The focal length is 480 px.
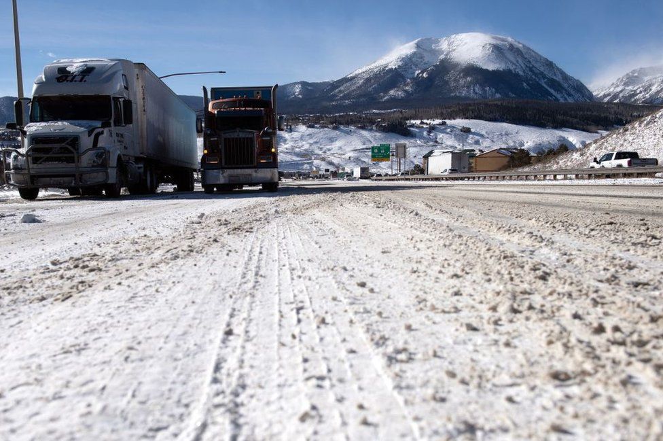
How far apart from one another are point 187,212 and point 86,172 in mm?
7441

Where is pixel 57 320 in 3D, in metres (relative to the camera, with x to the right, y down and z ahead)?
(-1.25, 0.46, 2.20)

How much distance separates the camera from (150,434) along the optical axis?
1265 mm

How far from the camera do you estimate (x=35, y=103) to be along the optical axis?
14.6 meters

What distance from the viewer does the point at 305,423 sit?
51.5 inches

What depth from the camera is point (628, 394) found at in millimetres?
1355

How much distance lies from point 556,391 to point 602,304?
37.6 inches

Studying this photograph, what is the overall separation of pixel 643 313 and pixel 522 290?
0.56m

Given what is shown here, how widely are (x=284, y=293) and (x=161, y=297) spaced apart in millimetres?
659

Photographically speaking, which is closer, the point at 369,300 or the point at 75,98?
the point at 369,300

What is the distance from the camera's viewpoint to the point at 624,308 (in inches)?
82.0

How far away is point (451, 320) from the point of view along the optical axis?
207cm

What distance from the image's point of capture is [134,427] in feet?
4.26

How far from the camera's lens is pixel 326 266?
3.32 m

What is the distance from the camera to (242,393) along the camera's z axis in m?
1.47

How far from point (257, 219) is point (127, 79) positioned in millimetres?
12146

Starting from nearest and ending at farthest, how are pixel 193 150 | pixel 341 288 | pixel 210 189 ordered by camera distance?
pixel 341 288 → pixel 210 189 → pixel 193 150

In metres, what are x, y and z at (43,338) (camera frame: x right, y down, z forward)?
(-1.18, 0.48, 1.96)

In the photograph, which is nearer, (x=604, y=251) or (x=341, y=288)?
(x=341, y=288)

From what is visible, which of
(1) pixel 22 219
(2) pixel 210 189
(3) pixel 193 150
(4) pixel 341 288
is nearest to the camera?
(4) pixel 341 288

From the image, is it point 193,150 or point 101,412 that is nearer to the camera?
point 101,412

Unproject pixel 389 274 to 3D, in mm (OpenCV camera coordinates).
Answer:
(363, 340, 3006)

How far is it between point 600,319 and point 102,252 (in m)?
3.78
